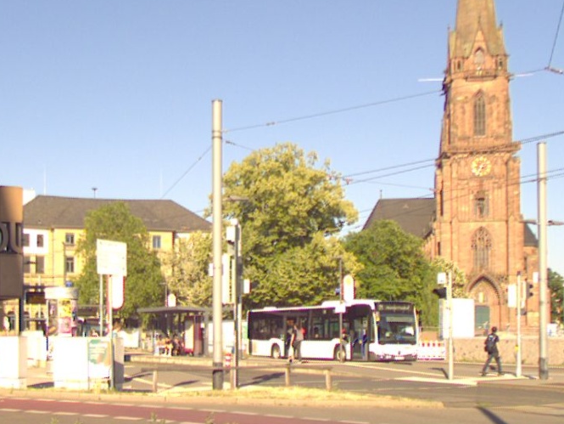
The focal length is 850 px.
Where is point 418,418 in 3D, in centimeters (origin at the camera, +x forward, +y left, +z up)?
(1508, -237, -353)

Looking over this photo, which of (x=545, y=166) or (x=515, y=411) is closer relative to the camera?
(x=515, y=411)

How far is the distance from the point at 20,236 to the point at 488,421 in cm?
2589

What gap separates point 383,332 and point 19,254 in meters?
17.1

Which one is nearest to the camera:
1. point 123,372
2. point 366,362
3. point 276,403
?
point 276,403

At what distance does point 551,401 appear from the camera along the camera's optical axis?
67.9ft

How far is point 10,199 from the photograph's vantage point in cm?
3547

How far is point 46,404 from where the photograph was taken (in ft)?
54.1

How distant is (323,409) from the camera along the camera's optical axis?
16.5 metres

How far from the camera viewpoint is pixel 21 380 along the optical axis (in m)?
21.1

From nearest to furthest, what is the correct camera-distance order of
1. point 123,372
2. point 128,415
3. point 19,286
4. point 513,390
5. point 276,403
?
point 128,415
point 276,403
point 123,372
point 513,390
point 19,286

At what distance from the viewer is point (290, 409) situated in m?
15.9

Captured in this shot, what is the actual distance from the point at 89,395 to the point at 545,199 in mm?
16047

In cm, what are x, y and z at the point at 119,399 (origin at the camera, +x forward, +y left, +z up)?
(1733, 343, -383)

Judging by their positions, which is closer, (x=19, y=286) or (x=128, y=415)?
(x=128, y=415)

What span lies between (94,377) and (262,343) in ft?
94.5

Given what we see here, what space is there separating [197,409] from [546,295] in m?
14.9

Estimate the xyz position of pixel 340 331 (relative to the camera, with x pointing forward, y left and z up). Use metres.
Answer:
(40.35, -2.66, -5.51)

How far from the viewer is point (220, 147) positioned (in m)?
21.6

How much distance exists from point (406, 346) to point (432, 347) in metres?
13.5

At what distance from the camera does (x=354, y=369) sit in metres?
33.9

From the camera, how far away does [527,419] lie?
1569 centimetres

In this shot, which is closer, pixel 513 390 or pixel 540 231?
pixel 513 390
